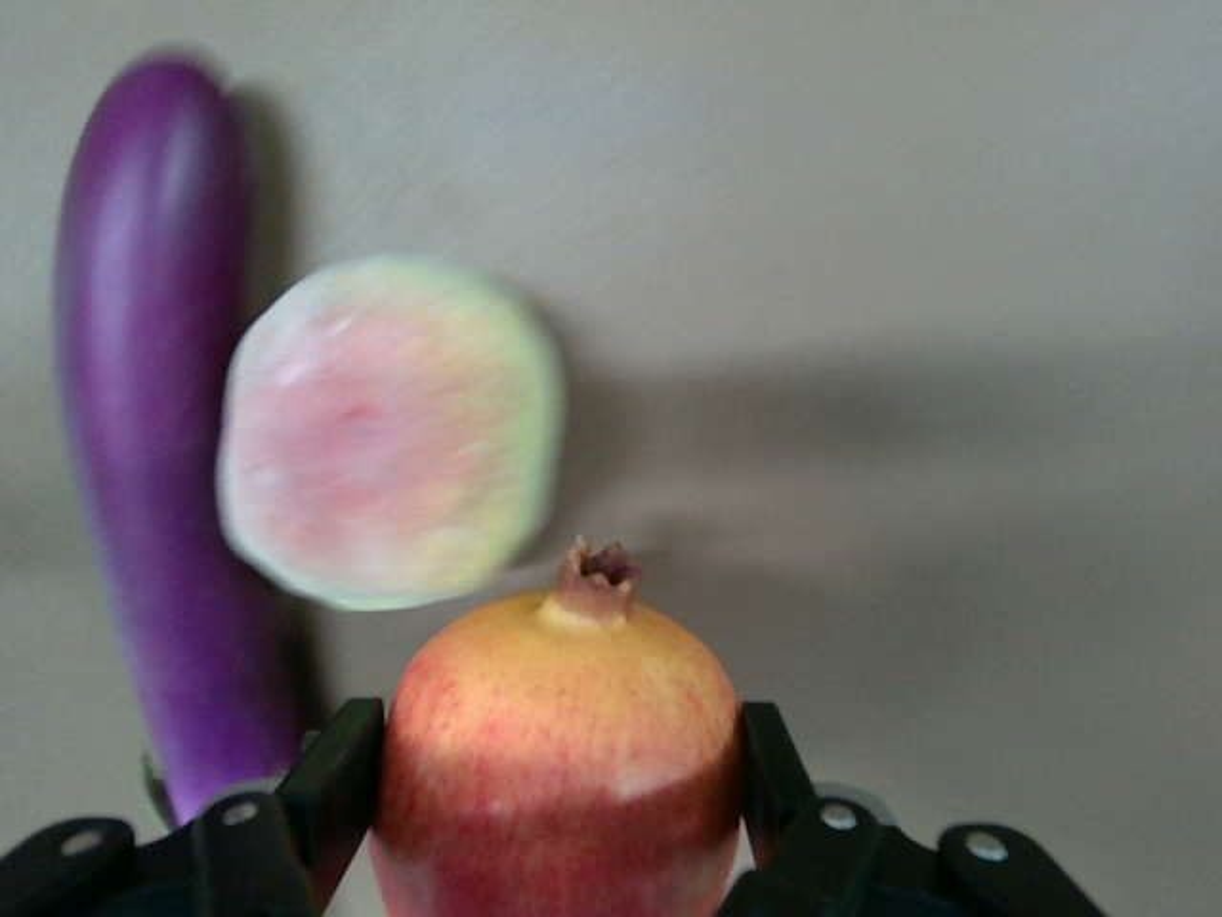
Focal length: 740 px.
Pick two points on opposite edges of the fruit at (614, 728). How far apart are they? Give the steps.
Physical size ≈ 6.6 cm
Edge pixels: (388, 728), (737, 728)
Apparent size = 737 - 388 = 349 px
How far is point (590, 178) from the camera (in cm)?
19.3
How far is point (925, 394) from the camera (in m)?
0.200
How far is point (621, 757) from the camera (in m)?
0.125
